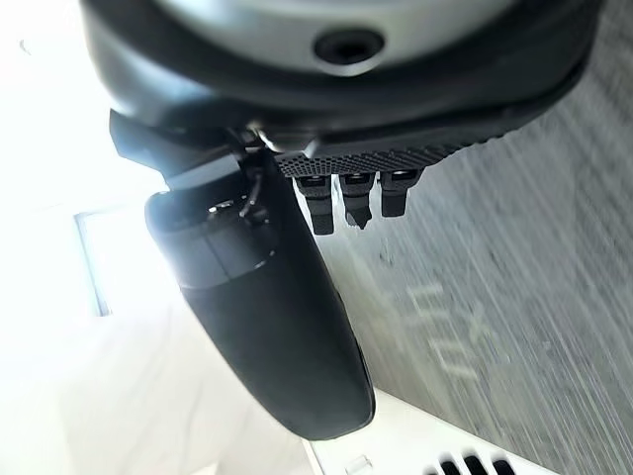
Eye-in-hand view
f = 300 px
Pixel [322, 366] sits 3 inches from the camera.
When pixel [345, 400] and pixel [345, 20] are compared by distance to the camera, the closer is pixel [345, 20].
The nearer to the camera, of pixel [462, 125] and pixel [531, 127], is pixel [462, 125].
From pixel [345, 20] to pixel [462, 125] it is 1 inch.
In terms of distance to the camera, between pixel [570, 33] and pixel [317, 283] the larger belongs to pixel [317, 283].
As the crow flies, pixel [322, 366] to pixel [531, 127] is 33 inches.
